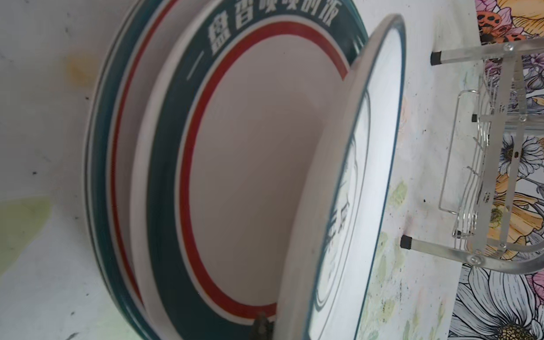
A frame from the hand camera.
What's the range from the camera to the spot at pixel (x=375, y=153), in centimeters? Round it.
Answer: Close to 18 cm.
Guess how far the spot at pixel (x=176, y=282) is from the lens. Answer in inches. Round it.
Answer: Approximately 4 in.
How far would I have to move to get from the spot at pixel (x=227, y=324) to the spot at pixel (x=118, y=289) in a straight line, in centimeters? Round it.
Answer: It comes to 5 cm.
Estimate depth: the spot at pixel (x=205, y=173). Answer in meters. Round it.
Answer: It's about 0.11 m away.
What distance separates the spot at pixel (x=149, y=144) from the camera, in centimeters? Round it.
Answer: Close to 9 cm.
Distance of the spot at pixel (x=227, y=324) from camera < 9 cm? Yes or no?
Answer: No.
